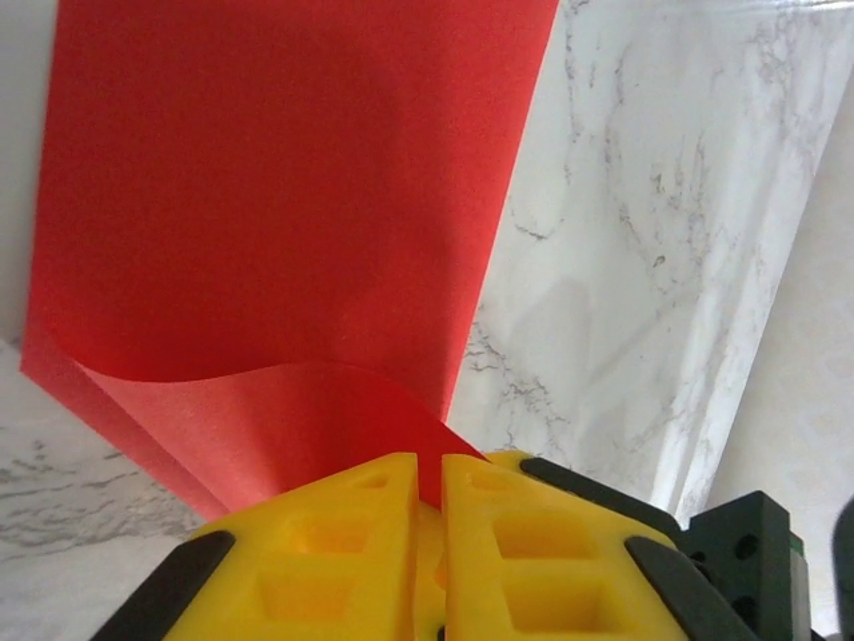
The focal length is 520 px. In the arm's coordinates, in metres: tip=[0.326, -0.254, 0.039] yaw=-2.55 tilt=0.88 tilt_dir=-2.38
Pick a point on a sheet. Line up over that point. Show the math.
Sheet: at (267, 200)
Spot straight below the gripper: (337, 427)
Gap right in the image ≈ -0.010 m
Gap up in the image ≈ 0.049 m
Image right, in the arm's axes = (cos(yaw), sin(yaw)) = (cos(-2.55), sin(-2.55)) = (-0.830, -0.558)
Image up, in the arm's axes = (-sin(yaw), cos(yaw)) = (0.558, -0.830)
Move = gap right × image right + gap up × image up = -0.010 × (-0.830, -0.558) + 0.049 × (0.558, -0.830) = (0.036, -0.035) m
Target = tip + move = (0.326, -0.254) + (0.036, -0.035) = (0.362, -0.289) m
Distance to move = √(0.036² + (-0.035)²) = 0.050 m
Lined up to begin with (within 0.02 m)? 0.050 ≥ 0.02, so no
